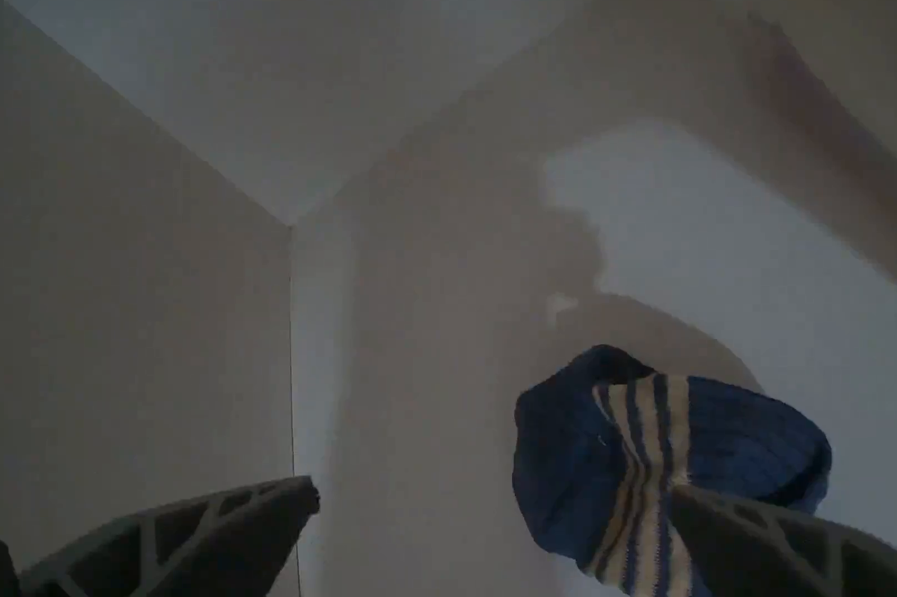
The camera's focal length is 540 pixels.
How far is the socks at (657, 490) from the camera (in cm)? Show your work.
Actual size ≈ 8.2 cm
Edges: (626, 593), (693, 376)
Size in pixels = √((693 - 626)² + (593 - 376)²) = 227 px
Distance = focal length × actual size / size in pixels = 540 × 8.2 / 227 = 19.5 cm
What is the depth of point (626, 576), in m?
0.19
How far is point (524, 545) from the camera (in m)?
0.26
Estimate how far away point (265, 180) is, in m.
0.49
